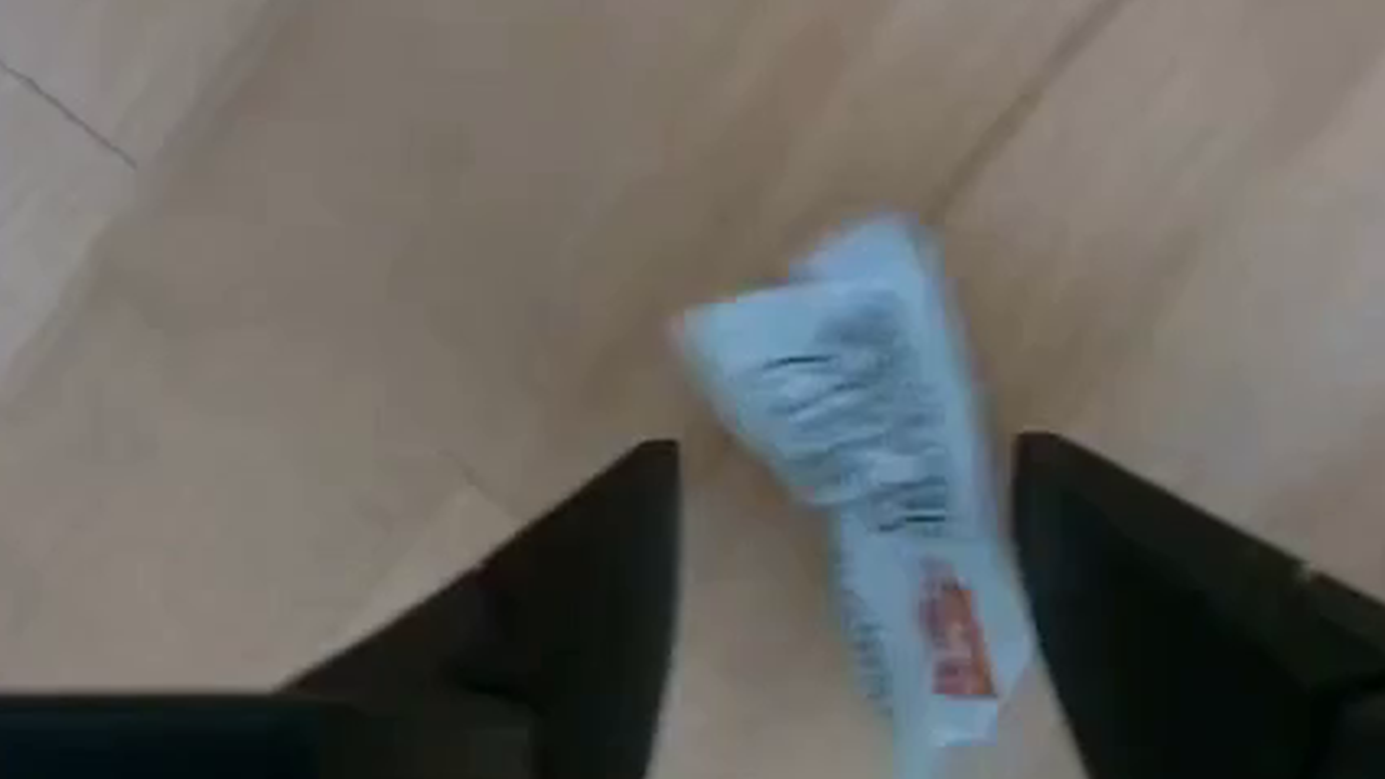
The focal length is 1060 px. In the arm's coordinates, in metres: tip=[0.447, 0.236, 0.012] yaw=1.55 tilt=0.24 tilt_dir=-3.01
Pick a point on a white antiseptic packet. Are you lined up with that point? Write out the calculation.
White antiseptic packet: pixel (826, 356)
Spot straight below the gripper: (844, 478)
Gap right in the image ≈ -0.002 m
Gap up in the image ≈ 0.013 m
Image right, in the arm's axes = (cos(yaw), sin(yaw)) = (cos(1.55), sin(1.55)) = (0.021, 1.000)
Image up, in the arm's axes = (-sin(yaw), cos(yaw)) = (-1.000, 0.021)
Move = gap right × image right + gap up × image up = -0.002 × (0.021, 1.000) + 0.013 × (-1.000, 0.021) = (-0.013, -0.002) m
Goal = tip + move = (0.447, 0.236) + (-0.013, -0.002) = (0.434, 0.234) m
Length of the move = √((-0.013)² + (-0.002)²) = 0.013 m
Lined up (within 0.02 m)? 0.013 < 0.02, so yes
